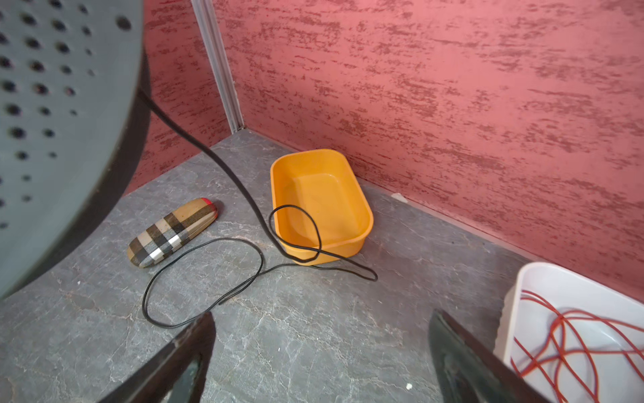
So is the empty orange tray at (344, 249) left of the fingers, or right of them? right
What distance along the pointing axis separates the jaws from the empty orange tray at (344, 249)? about 8.8 inches
How far must I push the gripper forward so the fingertips line up with the white tray at (506, 324)? about 4.5 inches
left or right of the jaws: the white tray at (506, 324) right
